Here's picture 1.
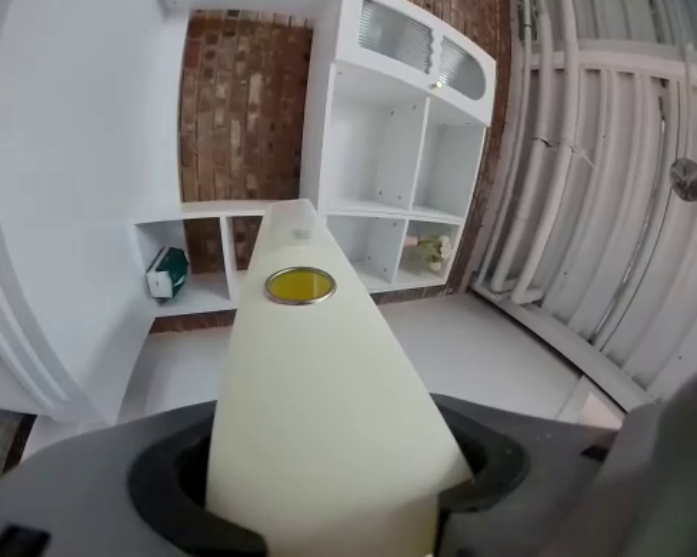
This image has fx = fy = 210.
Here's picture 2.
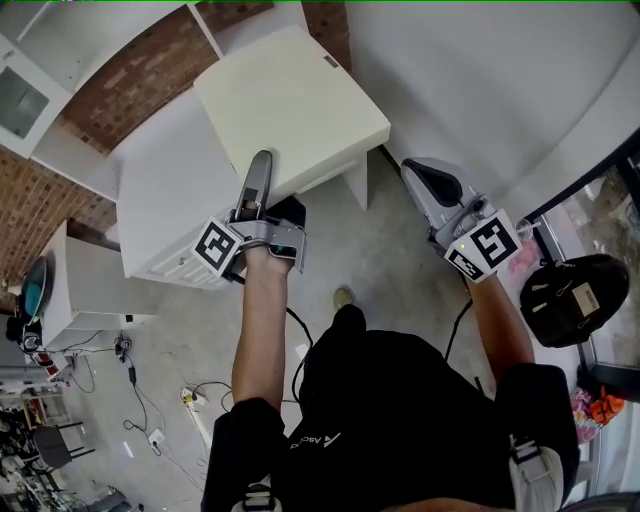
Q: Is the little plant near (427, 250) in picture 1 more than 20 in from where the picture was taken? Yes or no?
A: Yes.
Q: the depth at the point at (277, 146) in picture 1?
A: 30.6 in.
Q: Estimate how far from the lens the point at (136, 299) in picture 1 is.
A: 17.1 in.
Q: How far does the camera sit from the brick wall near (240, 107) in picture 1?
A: 25.6 in.
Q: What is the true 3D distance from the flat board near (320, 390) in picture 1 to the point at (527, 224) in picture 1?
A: 68.6 in.
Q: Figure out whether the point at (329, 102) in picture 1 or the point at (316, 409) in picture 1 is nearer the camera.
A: The point at (316, 409) in picture 1.
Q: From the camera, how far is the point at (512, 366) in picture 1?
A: 42.6 in.
